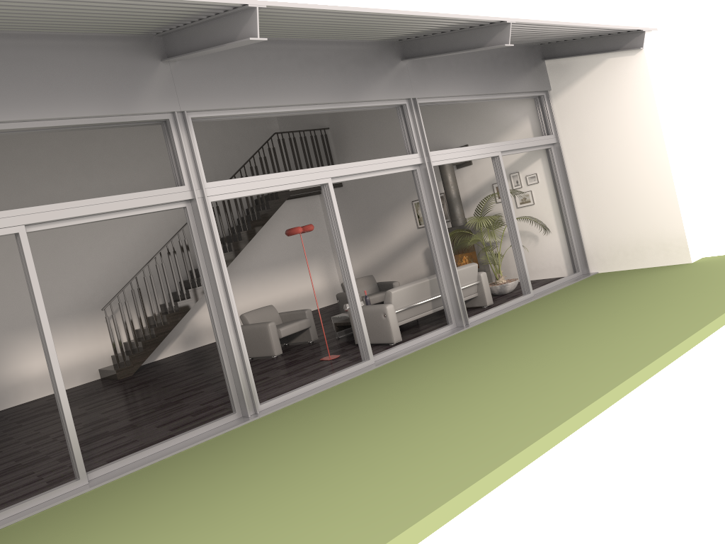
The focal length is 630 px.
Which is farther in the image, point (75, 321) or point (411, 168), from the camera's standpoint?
point (75, 321)

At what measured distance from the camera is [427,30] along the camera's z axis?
7.22 meters

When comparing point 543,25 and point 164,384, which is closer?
point 543,25

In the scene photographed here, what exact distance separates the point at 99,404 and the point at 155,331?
258cm

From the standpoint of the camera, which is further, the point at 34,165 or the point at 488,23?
the point at 34,165

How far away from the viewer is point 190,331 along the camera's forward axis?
12932 mm

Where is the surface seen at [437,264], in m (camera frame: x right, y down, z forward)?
(0.99, 0.22, 8.26)

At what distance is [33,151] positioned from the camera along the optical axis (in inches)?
490

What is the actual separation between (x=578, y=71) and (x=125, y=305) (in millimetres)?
8636

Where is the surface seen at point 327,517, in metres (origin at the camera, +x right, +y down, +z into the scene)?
(-0.20, 1.52, 3.54)

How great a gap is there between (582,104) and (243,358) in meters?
6.79

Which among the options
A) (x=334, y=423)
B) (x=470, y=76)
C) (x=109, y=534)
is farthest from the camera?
(x=470, y=76)

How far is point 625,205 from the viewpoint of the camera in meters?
9.65

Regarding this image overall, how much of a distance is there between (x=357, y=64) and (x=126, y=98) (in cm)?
292

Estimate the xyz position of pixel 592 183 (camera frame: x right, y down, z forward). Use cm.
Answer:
(367, -103, 999)

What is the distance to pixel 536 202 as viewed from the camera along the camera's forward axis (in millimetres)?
10837

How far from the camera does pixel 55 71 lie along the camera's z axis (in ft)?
17.7

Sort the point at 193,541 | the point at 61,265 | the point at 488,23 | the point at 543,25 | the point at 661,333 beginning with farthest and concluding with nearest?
1. the point at 61,265
2. the point at 543,25
3. the point at 488,23
4. the point at 661,333
5. the point at 193,541

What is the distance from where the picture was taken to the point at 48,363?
5.20 m

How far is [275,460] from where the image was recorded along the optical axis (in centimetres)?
474

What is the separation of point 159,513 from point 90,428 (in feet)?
12.5

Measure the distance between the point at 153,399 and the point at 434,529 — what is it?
5985 millimetres

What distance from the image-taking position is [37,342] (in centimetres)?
1115
